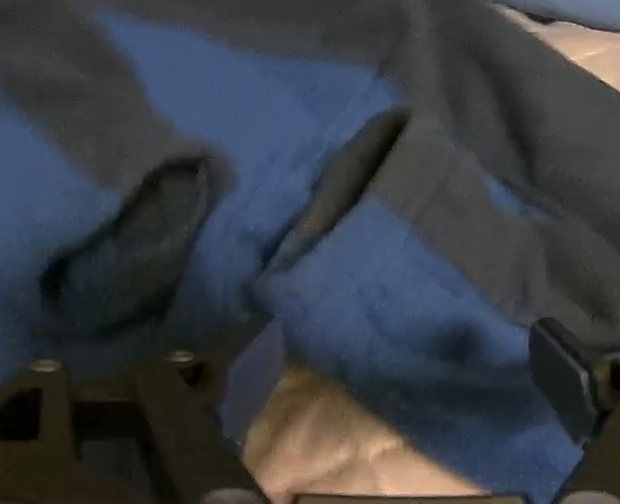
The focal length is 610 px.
distance from the surface at <189, 55> to the surface at <584, 191> is roughly 263mm
distance from the surface at <398, 11> to the surface at <164, 420> is roughly 364mm
distance from the surface at <348, 62> to the surface at <354, 36> is roughly 23mm
The camera sees the surface at <164, 420> at a depth of 78mm.
The surface at <398, 11> lies at roughly 384mm from the camera.
